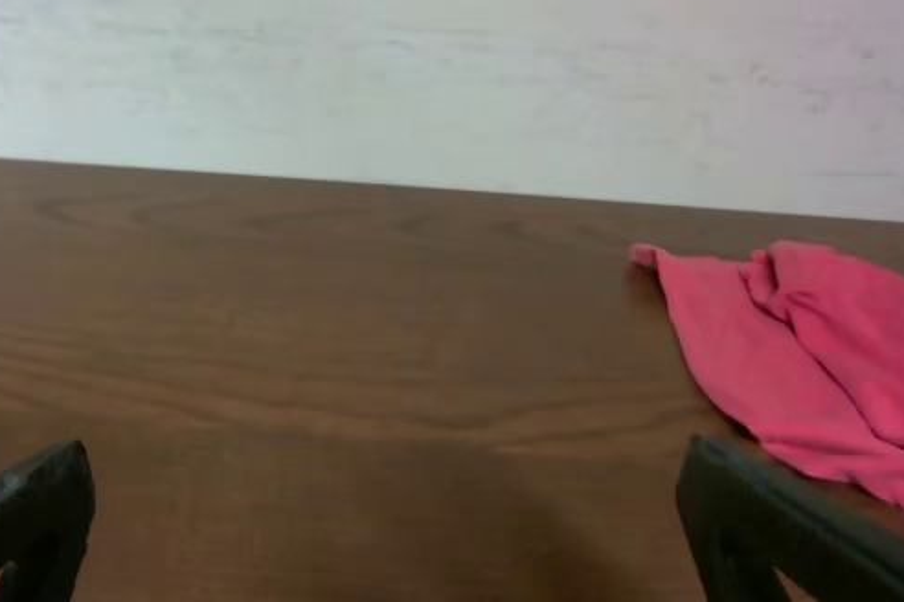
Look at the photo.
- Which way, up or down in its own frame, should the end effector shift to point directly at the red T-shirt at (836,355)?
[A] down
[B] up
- [A] down
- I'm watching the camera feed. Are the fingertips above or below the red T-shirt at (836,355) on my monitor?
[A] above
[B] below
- [B] below
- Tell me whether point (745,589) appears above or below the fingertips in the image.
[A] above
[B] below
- [B] below
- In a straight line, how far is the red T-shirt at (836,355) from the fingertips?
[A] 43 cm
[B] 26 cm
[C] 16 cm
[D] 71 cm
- [A] 43 cm
